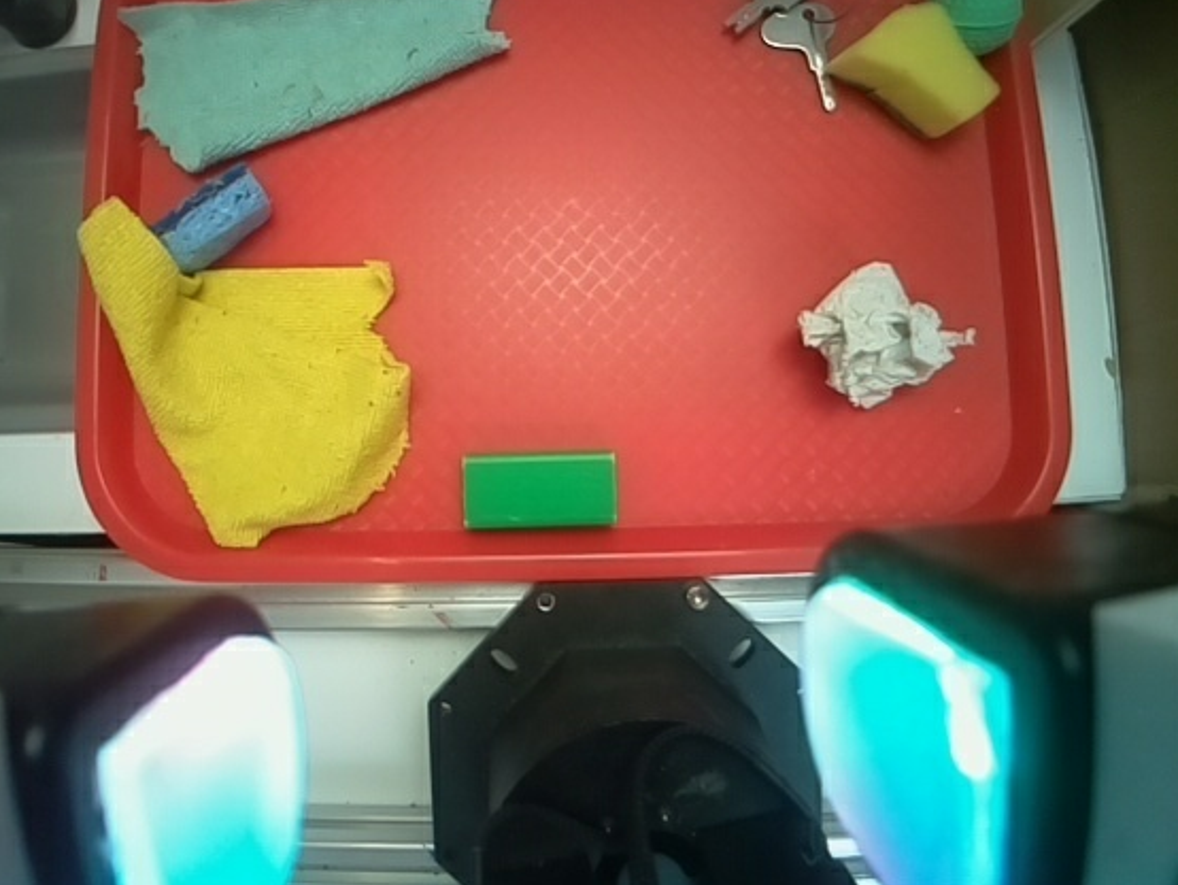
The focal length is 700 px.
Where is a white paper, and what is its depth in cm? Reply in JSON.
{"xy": [877, 330], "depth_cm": 25.7}
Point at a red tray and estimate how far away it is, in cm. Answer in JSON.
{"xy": [615, 145], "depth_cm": 30.3}
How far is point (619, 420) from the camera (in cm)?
29.5
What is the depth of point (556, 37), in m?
0.307
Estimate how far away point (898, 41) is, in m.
0.280
